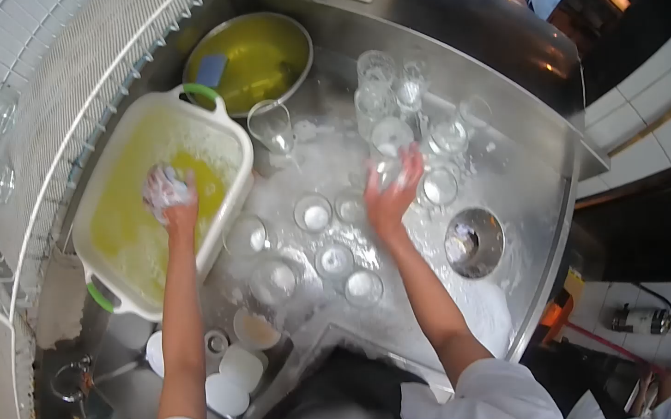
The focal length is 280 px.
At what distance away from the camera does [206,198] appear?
0.505 m

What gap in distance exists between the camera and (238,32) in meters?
0.621

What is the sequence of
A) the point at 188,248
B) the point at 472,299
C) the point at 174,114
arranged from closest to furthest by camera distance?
1. the point at 188,248
2. the point at 174,114
3. the point at 472,299

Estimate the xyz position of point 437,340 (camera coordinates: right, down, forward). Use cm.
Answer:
(17.8, 22.0, 42.2)

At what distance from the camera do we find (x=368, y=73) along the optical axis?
24.46 inches

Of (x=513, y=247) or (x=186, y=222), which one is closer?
(x=186, y=222)

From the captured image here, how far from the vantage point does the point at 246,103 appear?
659 mm

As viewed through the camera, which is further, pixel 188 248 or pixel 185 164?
pixel 185 164

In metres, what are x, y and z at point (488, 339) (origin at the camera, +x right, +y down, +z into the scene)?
(0.413, 0.338, 0.612)

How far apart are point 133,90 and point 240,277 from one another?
525 millimetres

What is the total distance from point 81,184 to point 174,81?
35.4cm

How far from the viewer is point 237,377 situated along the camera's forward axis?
2.791 feet

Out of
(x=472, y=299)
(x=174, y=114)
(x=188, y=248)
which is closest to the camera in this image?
(x=188, y=248)

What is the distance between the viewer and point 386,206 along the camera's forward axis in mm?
454

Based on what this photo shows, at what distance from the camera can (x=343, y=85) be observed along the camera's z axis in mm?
832

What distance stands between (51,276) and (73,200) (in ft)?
0.722

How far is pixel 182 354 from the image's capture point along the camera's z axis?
334 mm

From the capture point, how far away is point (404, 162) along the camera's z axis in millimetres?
437

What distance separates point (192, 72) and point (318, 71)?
1.268 feet

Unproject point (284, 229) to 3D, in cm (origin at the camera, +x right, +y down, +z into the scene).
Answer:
(-11.7, 4.6, 64.8)

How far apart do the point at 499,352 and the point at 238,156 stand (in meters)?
0.819

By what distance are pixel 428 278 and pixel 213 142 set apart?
1.581ft

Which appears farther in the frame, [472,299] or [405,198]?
[472,299]
